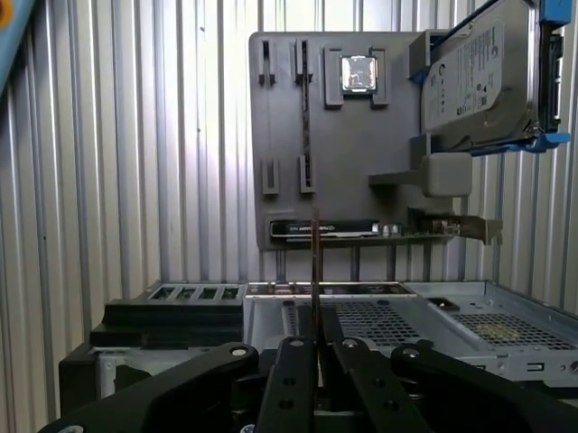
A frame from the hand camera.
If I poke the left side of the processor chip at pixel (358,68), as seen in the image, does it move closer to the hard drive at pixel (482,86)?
yes
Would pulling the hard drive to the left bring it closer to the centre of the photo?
yes
